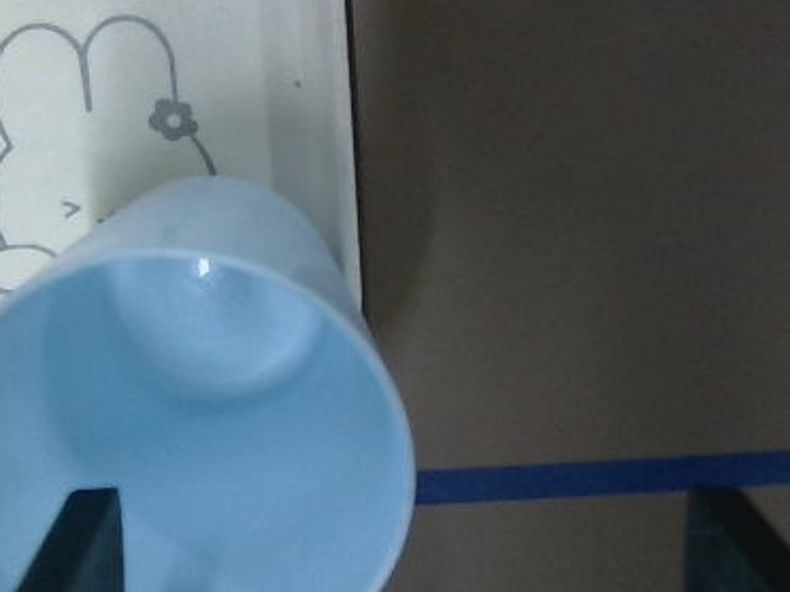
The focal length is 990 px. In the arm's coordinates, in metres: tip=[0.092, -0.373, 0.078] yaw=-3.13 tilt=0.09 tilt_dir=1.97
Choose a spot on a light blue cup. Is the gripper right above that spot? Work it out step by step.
Light blue cup: pixel (171, 433)
Spot straight below the gripper: (414, 513)
Error right in the picture ≈ -0.048 m
Error up in the picture ≈ -0.013 m (measured parallel to the ground, though from here the point appears above the landing spot)
Picture right, in the arm's axes = (cos(yaw), sin(yaw)) = (cos(-3.13), sin(-3.13)) = (-1.000, -0.012)
Picture up, in the arm's axes = (-sin(yaw), cos(yaw)) = (0.012, -1.000)
Move = error right · picture right + error up · picture up = -0.048 · (-1.000, -0.012) + (-0.013) · (0.012, -1.000) = (0.048, 0.014) m
Target = tip + move = (0.092, -0.373) + (0.048, 0.014) = (0.140, -0.359) m
Length of the move = √(0.048² + 0.014²) = 0.050 m
Lined up (within 0.02 m)? 0.050 ≥ 0.02, so no
